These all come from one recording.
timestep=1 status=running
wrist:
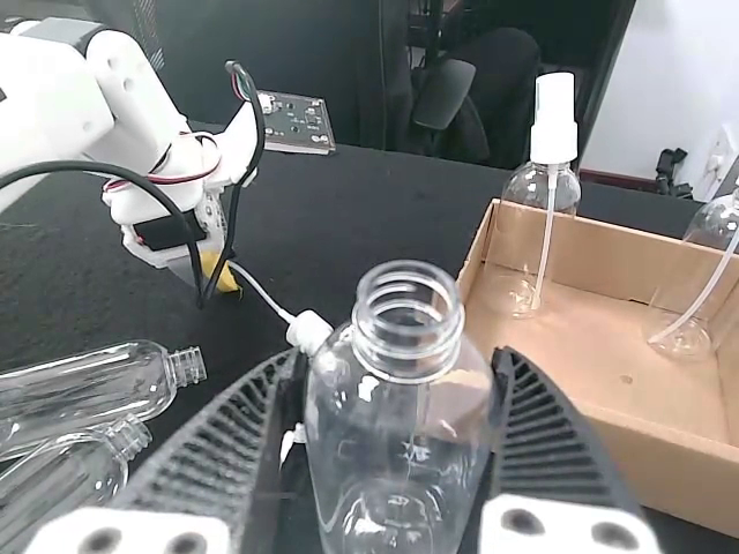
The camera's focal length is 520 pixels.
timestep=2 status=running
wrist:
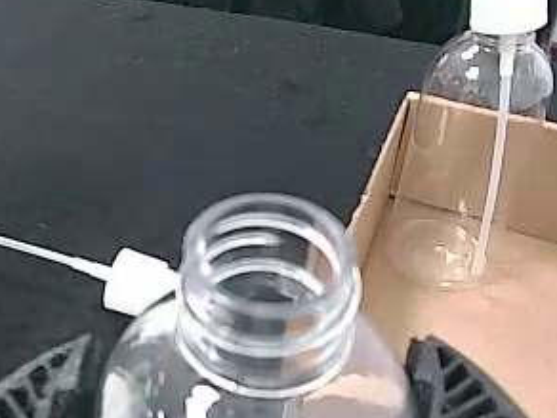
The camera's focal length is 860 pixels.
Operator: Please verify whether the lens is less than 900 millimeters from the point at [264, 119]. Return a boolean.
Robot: true
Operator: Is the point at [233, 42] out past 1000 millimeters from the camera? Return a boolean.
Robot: false
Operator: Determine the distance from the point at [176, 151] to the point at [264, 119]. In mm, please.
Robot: roughly 49 millimeters
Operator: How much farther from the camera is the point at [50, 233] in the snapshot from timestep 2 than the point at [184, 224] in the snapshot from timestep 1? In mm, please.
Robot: 88 millimeters
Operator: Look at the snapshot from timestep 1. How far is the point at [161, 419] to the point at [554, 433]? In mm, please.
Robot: roughly 241 millimeters
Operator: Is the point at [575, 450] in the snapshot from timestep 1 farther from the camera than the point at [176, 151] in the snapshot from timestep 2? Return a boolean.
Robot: false
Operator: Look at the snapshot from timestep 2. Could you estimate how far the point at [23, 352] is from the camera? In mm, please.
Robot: roughly 306 millimeters
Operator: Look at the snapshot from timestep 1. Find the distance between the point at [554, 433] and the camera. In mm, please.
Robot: roughly 93 millimeters
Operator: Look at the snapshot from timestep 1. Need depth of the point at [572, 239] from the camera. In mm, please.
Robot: roughly 347 millimeters
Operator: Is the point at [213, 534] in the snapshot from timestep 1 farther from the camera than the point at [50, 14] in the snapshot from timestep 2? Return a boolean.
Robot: false
